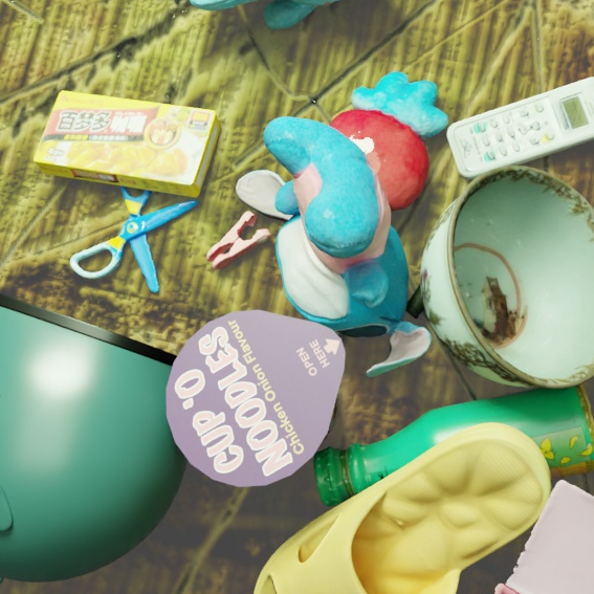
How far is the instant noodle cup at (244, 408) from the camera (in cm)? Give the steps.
Endpoints: (166, 395), (337, 395)
True span ≈ 13.0 cm
Span in pixels = 337 − 166 = 171 px
Focal length ≈ 960 px
Distance from the camera = focal length × true span ÷ span in pixels = 960 × 13.0 ÷ 171 = 73.0 cm
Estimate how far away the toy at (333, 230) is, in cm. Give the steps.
Endpoints: (276, 119), (395, 369)
True span ≈ 20.7 cm
Span in pixels = √((395 − 276)² + (369 − 119)²) = 277 px
Distance from the camera = focal length × true span ÷ span in pixels = 960 × 20.7 ÷ 277 = 71.7 cm
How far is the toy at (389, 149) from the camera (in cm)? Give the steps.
Endpoints: (354, 90), (425, 186)
True span ≈ 9.9 cm
Span in pixels = √((425 − 354)² + (186 − 90)²) = 119 px
Distance from the camera = focal length × true span ÷ span in pixels = 960 × 9.9 ÷ 119 = 79.9 cm
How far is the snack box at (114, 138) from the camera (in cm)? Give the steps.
Endpoints: (45, 129), (212, 155)
True span ≈ 14.9 cm
Span in pixels = √((212 − 45)² + (155 − 129)²) = 169 px
Distance from the camera = focal length × true span ÷ span in pixels = 960 × 14.9 ÷ 169 = 84.6 cm
